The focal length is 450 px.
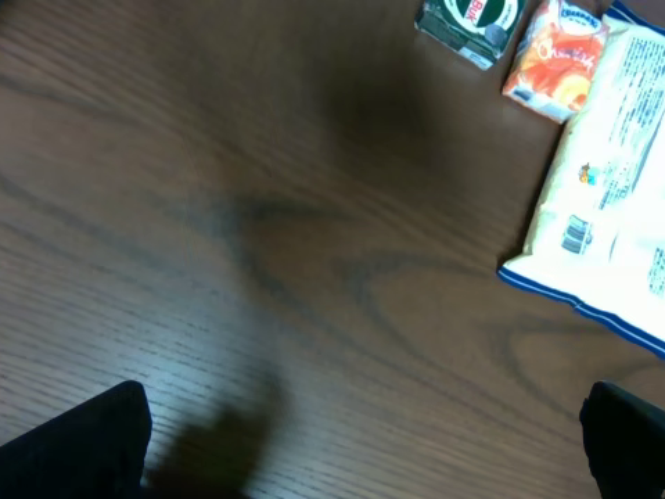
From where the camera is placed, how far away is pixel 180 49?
277mm

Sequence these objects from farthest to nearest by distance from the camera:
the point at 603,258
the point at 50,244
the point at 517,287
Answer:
the point at 517,287 > the point at 603,258 > the point at 50,244

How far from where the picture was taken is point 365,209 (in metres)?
0.292

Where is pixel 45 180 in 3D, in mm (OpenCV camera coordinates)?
(-159, -38, 258)

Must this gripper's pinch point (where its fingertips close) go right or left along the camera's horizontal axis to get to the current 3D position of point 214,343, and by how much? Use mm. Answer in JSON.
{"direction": "left", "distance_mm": 74}

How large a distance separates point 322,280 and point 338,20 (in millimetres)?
172

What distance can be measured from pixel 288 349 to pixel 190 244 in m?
0.086

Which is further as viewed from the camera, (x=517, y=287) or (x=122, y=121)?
(x=517, y=287)

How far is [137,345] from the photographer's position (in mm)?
261

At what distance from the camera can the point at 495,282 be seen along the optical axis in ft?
1.005

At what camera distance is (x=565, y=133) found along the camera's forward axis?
0.300m

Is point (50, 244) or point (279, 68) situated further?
point (279, 68)

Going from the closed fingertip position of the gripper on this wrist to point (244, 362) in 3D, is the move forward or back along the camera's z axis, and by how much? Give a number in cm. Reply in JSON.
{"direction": "forward", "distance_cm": 17.7}

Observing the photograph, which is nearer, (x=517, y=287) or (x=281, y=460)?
(x=281, y=460)

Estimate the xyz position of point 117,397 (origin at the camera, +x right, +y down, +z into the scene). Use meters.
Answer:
(-0.042, 0.029, 0.090)

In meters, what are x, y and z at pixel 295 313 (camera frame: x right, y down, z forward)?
(-0.022, 0.040, 0.279)

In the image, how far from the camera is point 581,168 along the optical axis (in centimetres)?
29.0

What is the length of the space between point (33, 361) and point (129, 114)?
5.77 inches

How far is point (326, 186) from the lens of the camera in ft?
0.944

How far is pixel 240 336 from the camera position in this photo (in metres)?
0.272

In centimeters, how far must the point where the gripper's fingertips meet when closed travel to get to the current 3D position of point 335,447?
20.4

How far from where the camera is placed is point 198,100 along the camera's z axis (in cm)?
27.7

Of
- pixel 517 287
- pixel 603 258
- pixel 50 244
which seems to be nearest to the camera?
pixel 50 244

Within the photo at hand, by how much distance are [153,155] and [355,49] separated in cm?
14.6

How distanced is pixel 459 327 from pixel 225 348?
152 mm

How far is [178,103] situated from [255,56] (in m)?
0.056

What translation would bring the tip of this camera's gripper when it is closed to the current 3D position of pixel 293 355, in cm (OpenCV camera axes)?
(-2.9, 3.1, 18.2)
